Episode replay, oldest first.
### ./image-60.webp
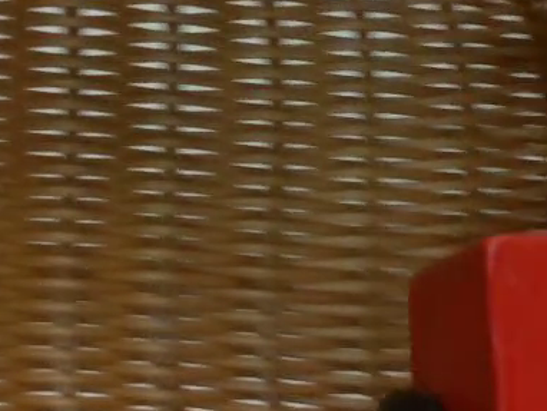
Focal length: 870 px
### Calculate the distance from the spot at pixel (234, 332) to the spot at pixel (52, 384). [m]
Roughly 0.048m

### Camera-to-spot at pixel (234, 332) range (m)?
Roughly 0.231m

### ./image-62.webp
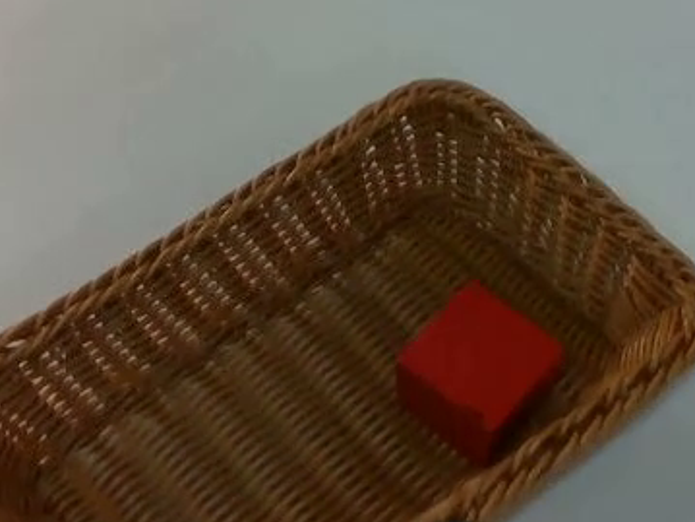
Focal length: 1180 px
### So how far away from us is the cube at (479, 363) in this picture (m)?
Roughly 0.471m

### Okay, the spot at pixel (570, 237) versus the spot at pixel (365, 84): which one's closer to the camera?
The spot at pixel (570, 237)

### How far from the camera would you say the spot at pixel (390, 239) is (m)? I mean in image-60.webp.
Roughly 0.236m

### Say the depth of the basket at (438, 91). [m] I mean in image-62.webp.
Roughly 0.559m

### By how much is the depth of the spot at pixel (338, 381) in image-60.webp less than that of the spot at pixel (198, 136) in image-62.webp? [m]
0.412m

